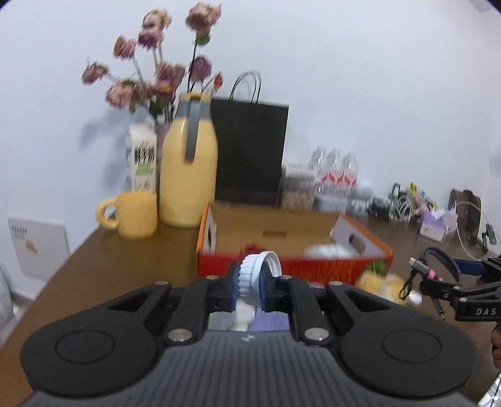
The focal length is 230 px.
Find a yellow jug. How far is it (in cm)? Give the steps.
Location: (188, 167)
Edge pixels: (162, 158), (217, 162)
Span in the image = sqrt((217 - 162)^2 + (162 - 158)^2) = 55 px
Actual span: about 13.1 cm
Distance from the camera = focal length * actual span / span in the image = 230 * 13.1 / 55 = 54.8 cm
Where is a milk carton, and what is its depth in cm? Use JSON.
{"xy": [141, 137], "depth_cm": 54.7}
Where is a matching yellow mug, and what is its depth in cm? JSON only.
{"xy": [136, 218], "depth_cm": 44.3}
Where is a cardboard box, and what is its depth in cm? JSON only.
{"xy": [230, 228], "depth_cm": 53.8}
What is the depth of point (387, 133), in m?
0.801
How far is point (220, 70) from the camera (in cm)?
66.5
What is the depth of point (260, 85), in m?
0.699
